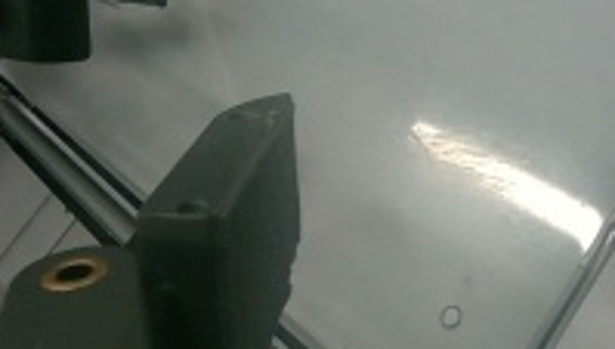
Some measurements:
The surface at (477, 335) is how far from the camera? about 125 millimeters
I want to know how far the surface at (134, 294) is from the camera. about 67 millimeters
Figure out whether the surface at (428, 137) or the surface at (199, 267) is nearer the camera. the surface at (199, 267)
Compare the surface at (449, 270) with the surface at (418, 1): which one is closer to the camera? the surface at (449, 270)
Give the 3D distance separating the surface at (418, 1) and the surface at (428, 137). about 44 millimeters
